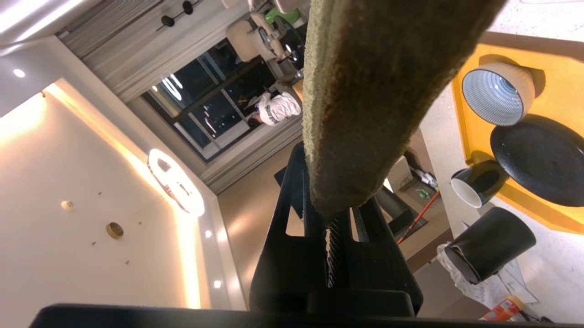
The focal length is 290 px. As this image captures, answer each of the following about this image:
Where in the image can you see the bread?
(365, 91)

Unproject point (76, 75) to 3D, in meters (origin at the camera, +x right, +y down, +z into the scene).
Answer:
(-2.779, -1.145, 3.742)

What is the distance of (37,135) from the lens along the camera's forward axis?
2826mm

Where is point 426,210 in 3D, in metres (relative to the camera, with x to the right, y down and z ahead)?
(1.393, 0.483, 3.059)

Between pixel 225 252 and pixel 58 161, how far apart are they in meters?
2.28

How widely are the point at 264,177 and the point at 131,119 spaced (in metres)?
2.17

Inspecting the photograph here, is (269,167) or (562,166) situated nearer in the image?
(562,166)

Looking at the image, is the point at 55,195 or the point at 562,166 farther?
the point at 55,195

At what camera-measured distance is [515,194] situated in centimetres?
68.2

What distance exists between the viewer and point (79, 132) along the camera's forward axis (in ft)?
11.13

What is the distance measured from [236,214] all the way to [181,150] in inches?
56.32

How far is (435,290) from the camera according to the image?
326.7cm

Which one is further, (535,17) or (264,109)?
(264,109)

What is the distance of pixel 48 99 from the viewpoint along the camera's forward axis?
329.0cm

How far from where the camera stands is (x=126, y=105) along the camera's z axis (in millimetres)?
4291

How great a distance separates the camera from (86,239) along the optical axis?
2529mm

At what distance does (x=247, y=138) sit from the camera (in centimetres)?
505.1

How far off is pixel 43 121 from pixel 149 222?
1.50 m
